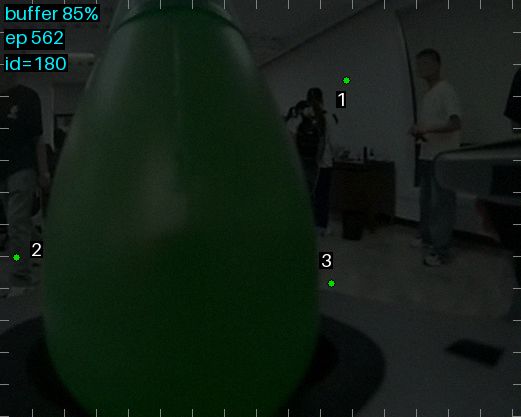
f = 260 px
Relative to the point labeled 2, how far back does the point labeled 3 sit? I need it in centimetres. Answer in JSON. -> {"value_cm": 91}
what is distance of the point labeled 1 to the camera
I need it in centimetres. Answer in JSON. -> {"value_cm": 374}
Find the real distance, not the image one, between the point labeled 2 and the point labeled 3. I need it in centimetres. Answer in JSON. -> {"value_cm": 237}
